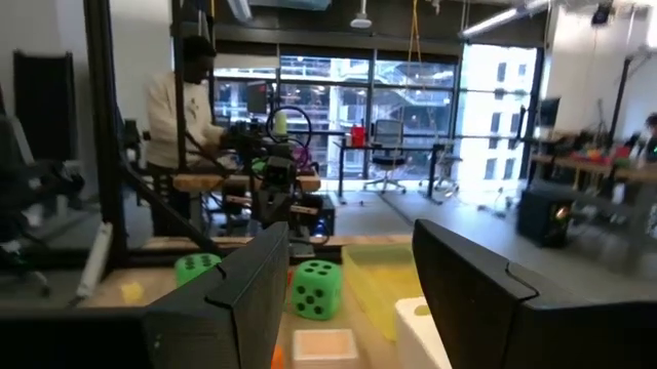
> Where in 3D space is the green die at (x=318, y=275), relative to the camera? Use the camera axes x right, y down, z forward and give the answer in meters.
[-0.015, 0.162, 0.583]
